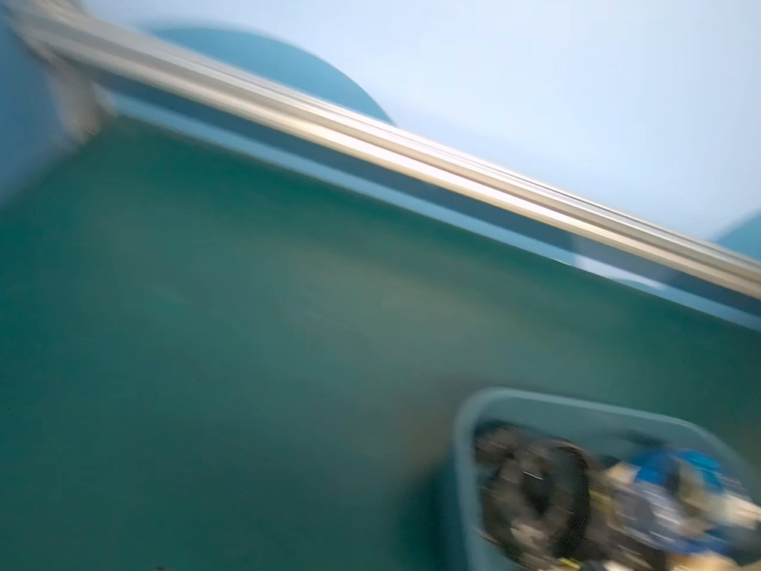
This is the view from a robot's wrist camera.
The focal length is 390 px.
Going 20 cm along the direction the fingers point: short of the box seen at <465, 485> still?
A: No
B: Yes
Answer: A
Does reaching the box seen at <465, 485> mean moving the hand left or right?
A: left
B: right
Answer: B
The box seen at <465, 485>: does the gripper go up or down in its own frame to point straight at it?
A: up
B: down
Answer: B
